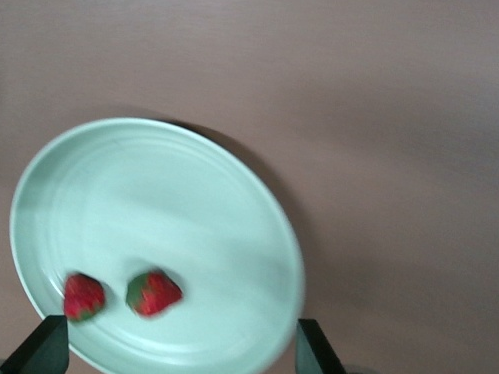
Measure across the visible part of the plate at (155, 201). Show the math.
True size ~ 20.0 cm
Edge pixels: (46, 145), (268, 367)
Size in pixels = sqrt((268 - 46)**2 + (367 - 145)**2) = 314 px
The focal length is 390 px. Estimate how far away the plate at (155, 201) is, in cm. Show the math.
Depth = focal length * true size / size in pixels = 390 * 20.0 / 314 = 24.8 cm
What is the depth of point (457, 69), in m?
0.191
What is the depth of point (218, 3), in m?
0.208
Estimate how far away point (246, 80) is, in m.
0.218
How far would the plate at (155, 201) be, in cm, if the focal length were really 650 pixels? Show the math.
Depth = focal length * true size / size in pixels = 650 * 20.0 / 314 = 41.4 cm
